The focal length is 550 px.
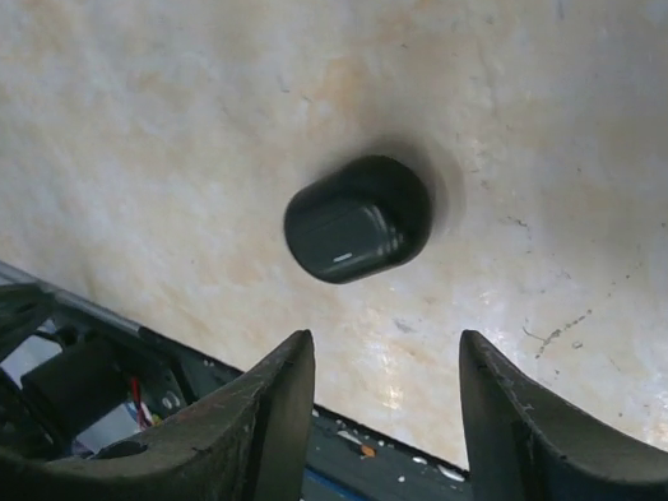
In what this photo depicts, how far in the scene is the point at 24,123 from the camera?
1.243ft

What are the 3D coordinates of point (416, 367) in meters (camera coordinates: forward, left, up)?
(0.237, -0.036, -0.051)

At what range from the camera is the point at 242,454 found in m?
0.078

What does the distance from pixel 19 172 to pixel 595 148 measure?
41.6cm

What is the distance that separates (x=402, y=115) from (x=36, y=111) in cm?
27.4

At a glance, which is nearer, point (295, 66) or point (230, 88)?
point (295, 66)

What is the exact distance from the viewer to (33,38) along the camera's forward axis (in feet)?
1.031

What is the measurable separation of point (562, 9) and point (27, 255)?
51.7 cm

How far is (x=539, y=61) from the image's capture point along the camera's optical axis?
140 millimetres

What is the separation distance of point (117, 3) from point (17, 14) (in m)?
0.100

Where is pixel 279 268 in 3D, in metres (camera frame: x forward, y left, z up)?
(0.269, 0.025, -0.009)

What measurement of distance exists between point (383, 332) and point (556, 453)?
6.90 inches

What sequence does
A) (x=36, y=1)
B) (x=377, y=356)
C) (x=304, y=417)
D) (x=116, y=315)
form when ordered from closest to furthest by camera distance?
1. (x=304, y=417)
2. (x=377, y=356)
3. (x=36, y=1)
4. (x=116, y=315)

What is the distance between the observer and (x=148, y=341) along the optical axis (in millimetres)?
428

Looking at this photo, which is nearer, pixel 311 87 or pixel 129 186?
pixel 311 87

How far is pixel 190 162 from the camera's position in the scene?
27.4cm

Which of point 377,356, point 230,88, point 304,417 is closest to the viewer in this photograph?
point 304,417

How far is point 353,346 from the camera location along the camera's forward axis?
0.261m

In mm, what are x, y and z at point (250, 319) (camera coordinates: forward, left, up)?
(313, 45, -38)

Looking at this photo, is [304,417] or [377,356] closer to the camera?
[304,417]

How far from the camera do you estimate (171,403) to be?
0.439 metres

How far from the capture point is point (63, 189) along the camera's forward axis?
0.394 m

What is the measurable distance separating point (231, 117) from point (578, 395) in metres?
0.174
